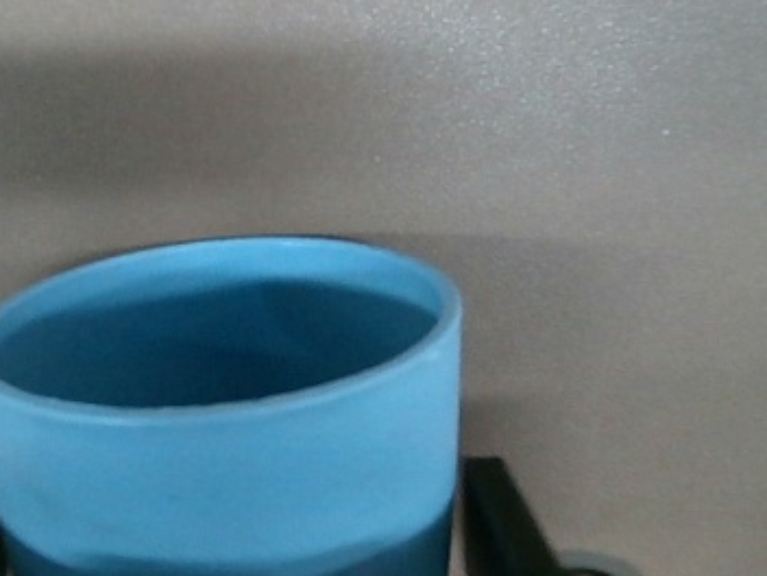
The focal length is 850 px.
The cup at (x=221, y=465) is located 58 millimeters from the end effector's fingertips.
